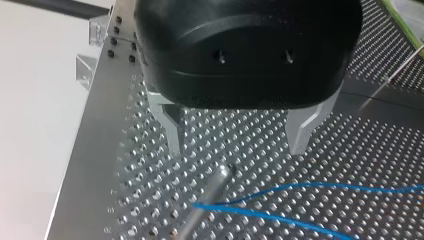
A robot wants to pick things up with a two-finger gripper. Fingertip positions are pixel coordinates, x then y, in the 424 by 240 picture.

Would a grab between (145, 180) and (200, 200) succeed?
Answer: No

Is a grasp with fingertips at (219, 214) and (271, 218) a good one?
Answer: No

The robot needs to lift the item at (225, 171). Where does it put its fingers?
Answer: [[181, 196], [235, 206]]

